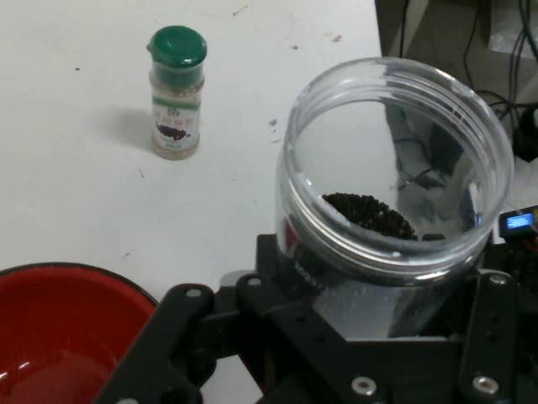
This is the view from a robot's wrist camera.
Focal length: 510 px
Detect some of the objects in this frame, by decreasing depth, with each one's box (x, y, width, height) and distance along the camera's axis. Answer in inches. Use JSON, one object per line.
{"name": "black electronic device", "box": [498, 205, 40, 37], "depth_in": 28.0}
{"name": "green-capped spice bottle", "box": [147, 26, 60, 134], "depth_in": 12.8}
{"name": "red bowl", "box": [0, 263, 156, 141], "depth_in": 11.9}

